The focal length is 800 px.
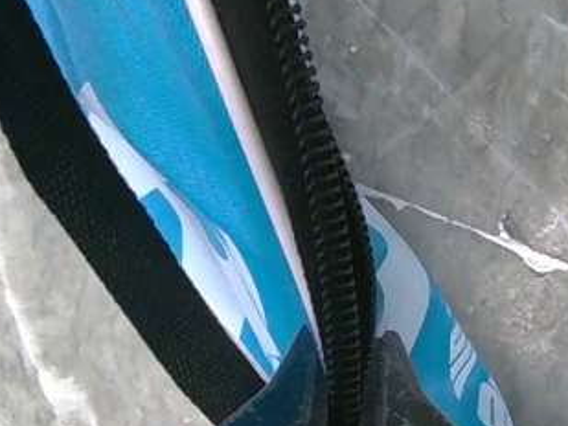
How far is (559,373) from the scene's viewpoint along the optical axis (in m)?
0.29

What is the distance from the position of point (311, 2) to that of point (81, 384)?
0.16 metres

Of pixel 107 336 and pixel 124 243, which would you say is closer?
pixel 124 243

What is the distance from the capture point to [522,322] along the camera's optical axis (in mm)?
285

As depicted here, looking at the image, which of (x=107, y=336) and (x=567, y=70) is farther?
(x=107, y=336)

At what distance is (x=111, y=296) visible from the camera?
0.29 metres

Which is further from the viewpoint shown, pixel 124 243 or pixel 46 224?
pixel 46 224

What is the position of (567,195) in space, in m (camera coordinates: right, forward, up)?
(0.101, 0.274, 0.006)

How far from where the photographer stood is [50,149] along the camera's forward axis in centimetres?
26.5

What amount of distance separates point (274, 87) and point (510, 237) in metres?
0.19

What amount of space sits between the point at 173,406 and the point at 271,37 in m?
0.22

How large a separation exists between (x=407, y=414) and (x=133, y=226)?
0.17 m

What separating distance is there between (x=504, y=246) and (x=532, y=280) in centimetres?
1.7

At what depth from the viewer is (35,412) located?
0.31 m

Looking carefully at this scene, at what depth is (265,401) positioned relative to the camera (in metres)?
0.10

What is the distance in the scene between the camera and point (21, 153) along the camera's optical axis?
11.05 inches

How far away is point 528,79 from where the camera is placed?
0.27 metres

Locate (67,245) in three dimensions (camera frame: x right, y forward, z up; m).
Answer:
(-0.075, 0.294, -0.012)

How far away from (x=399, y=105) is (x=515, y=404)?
122 mm

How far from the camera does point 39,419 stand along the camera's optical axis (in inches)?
12.20

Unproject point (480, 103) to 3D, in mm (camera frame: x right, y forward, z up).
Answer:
(68, 270, 38)
